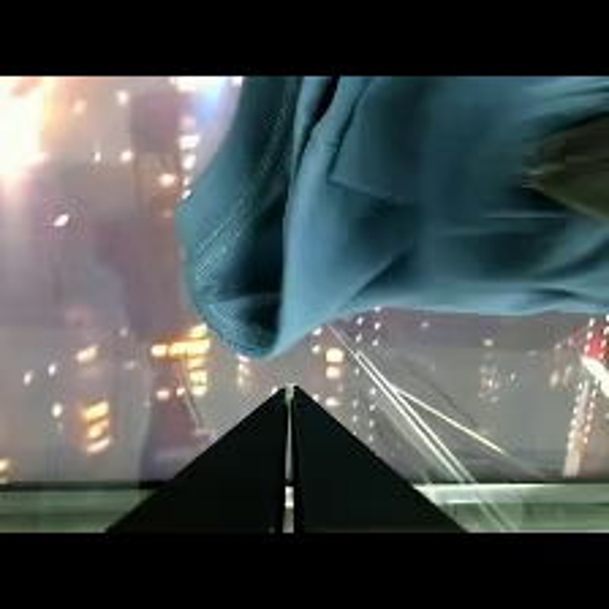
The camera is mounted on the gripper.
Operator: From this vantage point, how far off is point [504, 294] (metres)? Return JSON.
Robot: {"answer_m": 0.320}
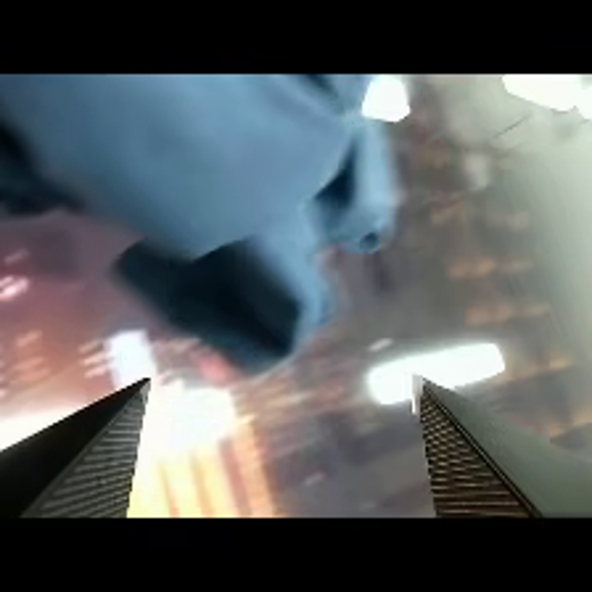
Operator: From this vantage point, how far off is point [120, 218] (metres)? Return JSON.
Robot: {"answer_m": 0.130}
